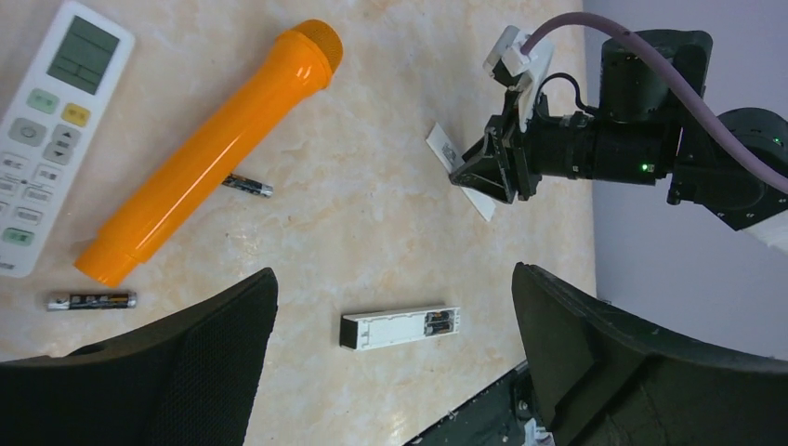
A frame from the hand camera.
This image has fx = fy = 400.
Q: With the camera's rightward direction counted as positive, is the sideways correction the gripper needs to line up with the remote positive or negative?
A: negative
Q: Which way, left or right in the image, would the orange tube be shoved if the remote were pushed straight into it?
A: right
